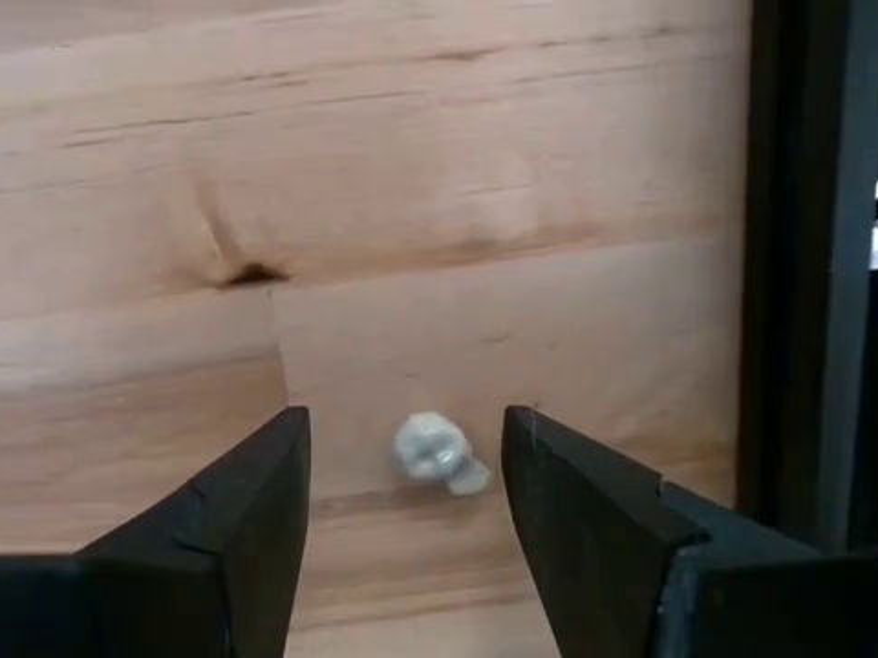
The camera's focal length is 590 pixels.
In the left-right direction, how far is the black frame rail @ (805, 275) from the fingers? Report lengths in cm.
Right by 6.6 cm.

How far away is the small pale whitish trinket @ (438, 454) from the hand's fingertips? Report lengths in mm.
11 mm.

